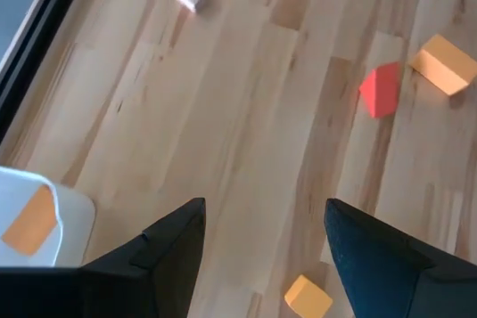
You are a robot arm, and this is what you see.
To line up with the orange block at (447, 66), the gripper must shift right.
Depth-wise, along the approach, the orange block at (447, 66) lies in front of the fingers by 22.9 cm.
To face the orange block at (447, 66) head-on, the arm should shift in its camera frame up.
